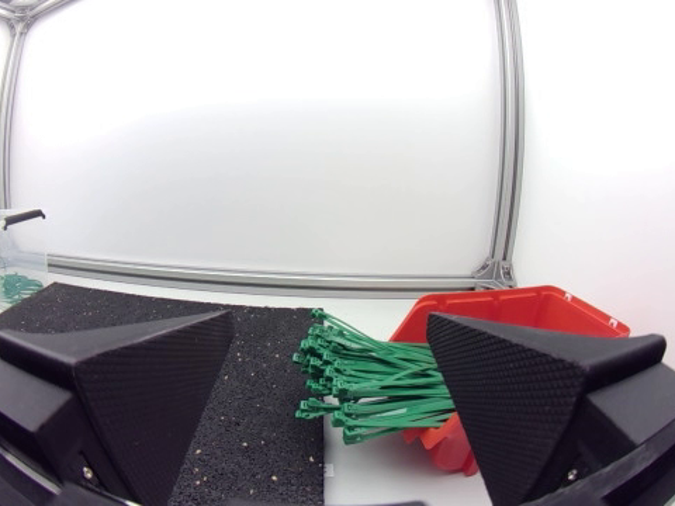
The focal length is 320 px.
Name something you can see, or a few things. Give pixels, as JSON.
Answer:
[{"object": "red box", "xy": [516, 316]}]

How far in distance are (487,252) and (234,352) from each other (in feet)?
1.784

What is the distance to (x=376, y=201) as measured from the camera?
2.015ft

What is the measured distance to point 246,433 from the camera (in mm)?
256

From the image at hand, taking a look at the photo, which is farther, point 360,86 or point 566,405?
point 360,86

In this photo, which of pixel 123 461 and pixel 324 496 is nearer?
pixel 123 461

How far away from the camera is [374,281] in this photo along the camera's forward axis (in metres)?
0.614

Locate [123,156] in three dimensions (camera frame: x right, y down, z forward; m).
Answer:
(-0.475, -0.207, 0.569)

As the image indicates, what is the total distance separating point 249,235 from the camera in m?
0.624

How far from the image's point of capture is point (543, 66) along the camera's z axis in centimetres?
42.9

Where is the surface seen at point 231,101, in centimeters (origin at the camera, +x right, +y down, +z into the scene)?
(-20.8, -29.4, 55.2)

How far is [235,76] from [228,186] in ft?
0.732

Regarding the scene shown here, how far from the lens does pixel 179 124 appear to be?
0.558 m

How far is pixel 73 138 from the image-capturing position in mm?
546

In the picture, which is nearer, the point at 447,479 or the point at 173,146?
the point at 447,479

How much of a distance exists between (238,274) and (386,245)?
0.299 meters

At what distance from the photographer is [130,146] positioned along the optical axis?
1.849 ft

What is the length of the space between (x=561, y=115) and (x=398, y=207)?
364 mm
